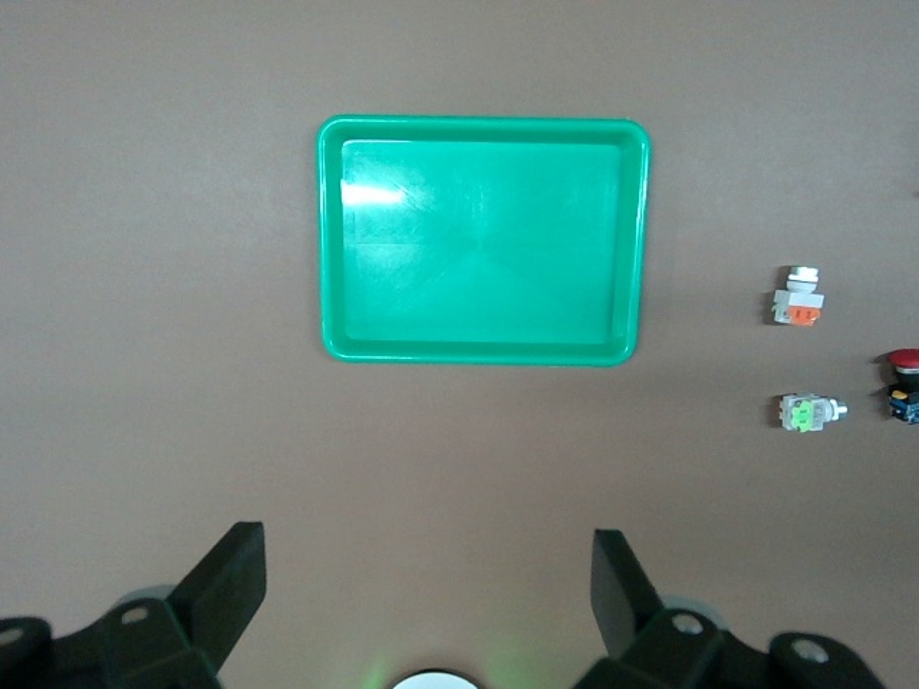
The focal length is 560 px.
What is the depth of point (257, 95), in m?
0.570
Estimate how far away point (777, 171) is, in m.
0.586
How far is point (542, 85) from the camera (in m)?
0.569
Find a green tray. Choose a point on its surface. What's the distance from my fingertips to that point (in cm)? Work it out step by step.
Where the fingertips would meet: at (429, 561), depth ≈ 16.4 cm
Green tray: at (483, 237), depth ≈ 59.8 cm
Ahead = object depth − fingertip depth = 59.8 − 16.4 = 43.4 cm
Right of the fingertips ≈ 3.1 cm
Down from the fingertips ≈ -18.4 cm
Distance = √(ahead² + right² + down²) = √(43.4² + 3.1² + (-18.4)²) = 47.2 cm
